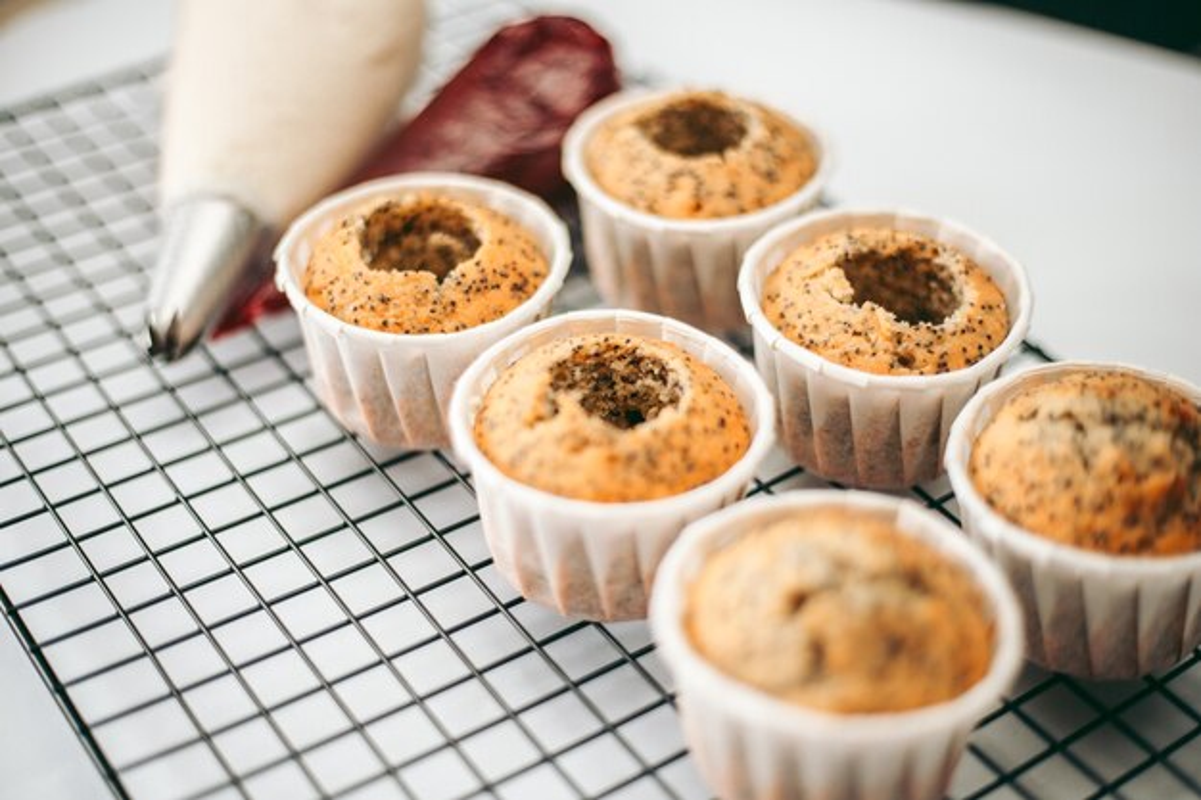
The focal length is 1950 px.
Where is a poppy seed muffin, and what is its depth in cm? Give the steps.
Location: (841, 614)
Opposite edges: (687, 588), (990, 641)
Span in pixels = √((990 − 687)² + (641 − 588)²) = 308 px
Actual span ≈ 5.3 cm
Depth = focal length × actual span ÷ span in pixels = 1950 × 5.3 ÷ 308 = 33.6 cm
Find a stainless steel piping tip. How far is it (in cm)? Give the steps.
Location: (198, 271)
Opposite edges: (160, 355), (229, 200)
Span in pixels = √((229 − 160)² + (355 − 200)²) = 170 px
Actual span ≈ 4.1 cm
Depth = focal length × actual span ÷ span in pixels = 1950 × 4.1 ÷ 170 = 47.0 cm
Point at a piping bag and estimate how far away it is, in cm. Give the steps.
Location: (482, 123)
Opposite edges: (217, 327), (601, 39)
Span in pixels = √((601 − 217)² + (327 − 39)²) = 480 px
Actual span ≈ 12.4 cm
Depth = focal length × actual span ÷ span in pixels = 1950 × 12.4 ÷ 480 = 50.4 cm
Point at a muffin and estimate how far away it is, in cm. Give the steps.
Location: (605, 449)
Opposite edges: (494, 553), (728, 346)
Span in pixels = √((728 − 494)² + (553 − 346)²) = 312 px
Actual span ≈ 6.1 cm
Depth = focal length × actual span ÷ span in pixels = 1950 × 6.1 ÷ 312 = 38.1 cm
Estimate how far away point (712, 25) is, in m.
0.630
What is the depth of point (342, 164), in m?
0.510
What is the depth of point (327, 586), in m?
0.399
